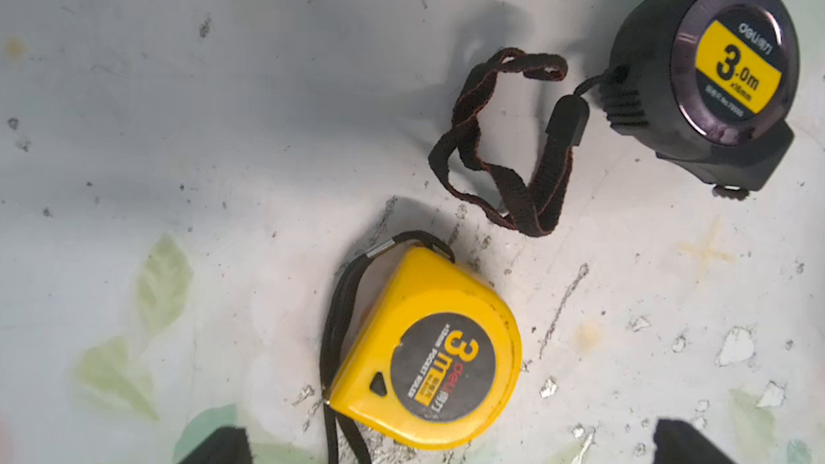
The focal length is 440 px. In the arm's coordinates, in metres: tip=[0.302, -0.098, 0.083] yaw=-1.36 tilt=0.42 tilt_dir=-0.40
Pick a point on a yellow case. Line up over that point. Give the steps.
Yellow case: at (439, 325)
Going straight down, the gripper lands at: (414, 331)
Gap right in the image ≈ 0.008 m
Gap up in the image ≈ 0.001 m
Image right, in the arm's axes = (cos(yaw), sin(yaw)) = (cos(-1.36), sin(-1.36)) = (0.209, -0.978)
Image up, in the arm's axes = (-sin(yaw), cos(yaw)) = (0.978, 0.209)
Move = gap right * image right + gap up * image up = 0.008 * (0.209, -0.978) + 0.001 * (0.978, 0.209) = (0.003, -0.008) m
New position = tip + move = (0.302, -0.098) + (0.003, -0.008) = (0.305, -0.106) m
Distance to move = sqrt(0.003^2 + (-0.008)^2) = 0.009 m
Already lined up (within 0.02 m)? 0.009 < 0.02, so yes
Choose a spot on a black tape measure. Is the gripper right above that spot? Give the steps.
Black tape measure: at (697, 82)
Going straight down, the gripper lands at: (414, 331)
Gap right in the image ≈ 0.090 m
Gap up in the image ≈ 0.073 m
Image right, in the arm's axes = (cos(yaw), sin(yaw)) = (cos(-1.36), sin(-1.36)) = (0.209, -0.978)
Image up, in the arm's axes = (-sin(yaw), cos(yaw)) = (0.978, 0.209)
Move = gap right * image right + gap up * image up = 0.090 * (0.209, -0.978) + 0.073 * (0.978, 0.209) = (0.090, -0.073) m
New position = tip + move = (0.302, -0.098) + (0.090, -0.073) = (0.392, -0.171) m
Distance to move = sqrt(0.090^2 + (-0.073)^2) = 0.116 m
Lined up (within 0.02 m)? 0.116 >= 0.02, so no
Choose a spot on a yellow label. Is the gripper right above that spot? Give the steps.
Yellow label: at (732, 65)
Going straight down, the gripper lands at: (414, 331)
Gap right in the image ≈ 0.103 m
Gap up in the image ≈ 0.077 m
Image right, in the arm's axes = (cos(yaw), sin(yaw)) = (cos(-1.36), sin(-1.36)) = (0.209, -0.978)
Image up, in the arm's axes = (-sin(yaw), cos(yaw)) = (0.978, 0.209)
Move = gap right * image right + gap up * image up = 0.103 * (0.209, -0.978) + 0.077 * (0.978, 0.209) = (0.097, -0.085) m
New position = tip + move = (0.302, -0.098) + (0.097, -0.085) = (0.399, -0.183) m
Distance to move = sqrt(0.097^2 + (-0.085)^2) = 0.129 m
Lined up (within 0.02 m)? 0.129 >= 0.02, so no
